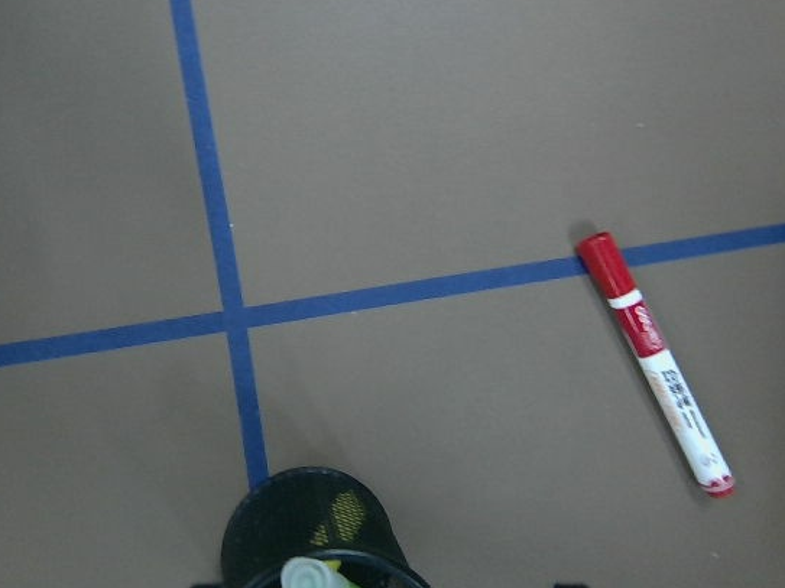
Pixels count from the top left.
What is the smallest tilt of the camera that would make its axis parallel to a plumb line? ~13 degrees
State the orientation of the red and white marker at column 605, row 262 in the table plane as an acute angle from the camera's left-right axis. ~62 degrees
